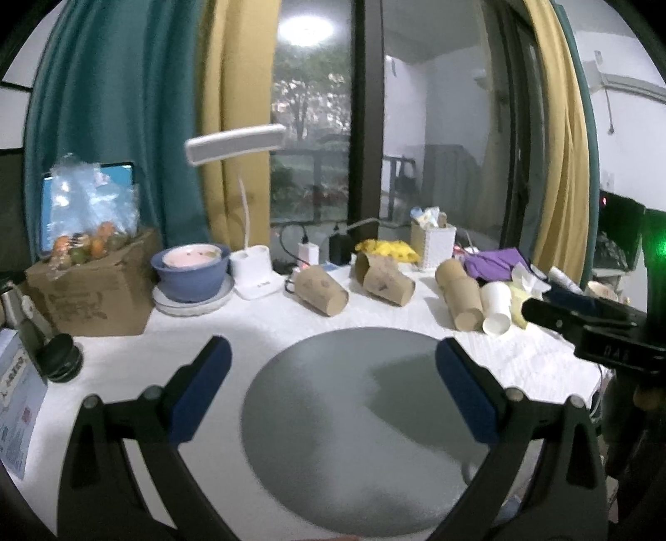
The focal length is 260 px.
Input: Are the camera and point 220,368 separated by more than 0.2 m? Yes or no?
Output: No
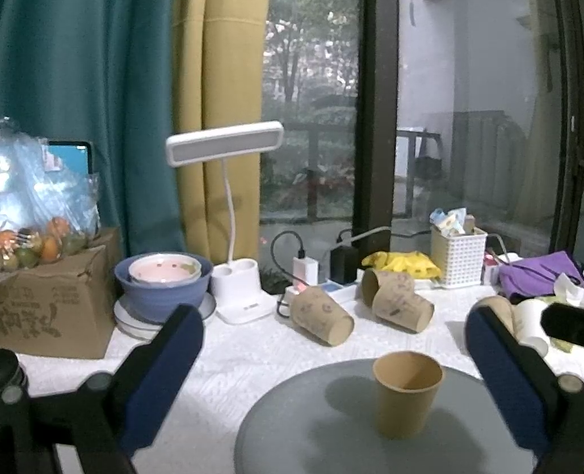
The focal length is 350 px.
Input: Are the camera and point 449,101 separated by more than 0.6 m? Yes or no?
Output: Yes
